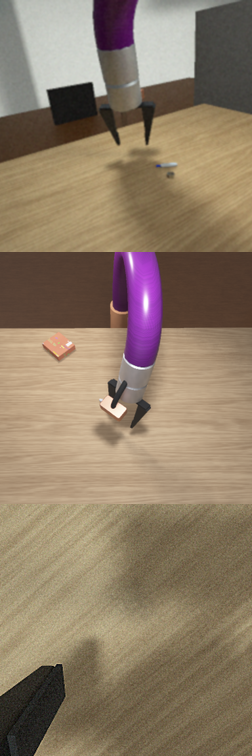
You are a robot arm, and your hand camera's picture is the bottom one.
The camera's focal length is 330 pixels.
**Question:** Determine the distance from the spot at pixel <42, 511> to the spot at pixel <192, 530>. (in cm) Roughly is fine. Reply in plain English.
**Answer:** Straight-line distance, the spot at pixel <42, 511> to the spot at pixel <192, 530>: 7 cm.

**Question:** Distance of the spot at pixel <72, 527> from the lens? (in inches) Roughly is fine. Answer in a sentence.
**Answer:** The spot at pixel <72, 527> sits 6 in from the camera.

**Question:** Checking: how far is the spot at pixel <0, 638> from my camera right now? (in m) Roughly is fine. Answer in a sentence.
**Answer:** The distance between the lens and the spot at pixel <0, 638> is 0.16 m.

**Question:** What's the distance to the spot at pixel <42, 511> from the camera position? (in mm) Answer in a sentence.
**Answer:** The spot at pixel <42, 511> appears at a camera distance of 150 mm.

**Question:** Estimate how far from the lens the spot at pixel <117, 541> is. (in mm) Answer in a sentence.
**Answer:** In camera coordinates, the spot at pixel <117, 541> has a depth of 148 mm.

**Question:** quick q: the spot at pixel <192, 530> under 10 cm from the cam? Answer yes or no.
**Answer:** No.

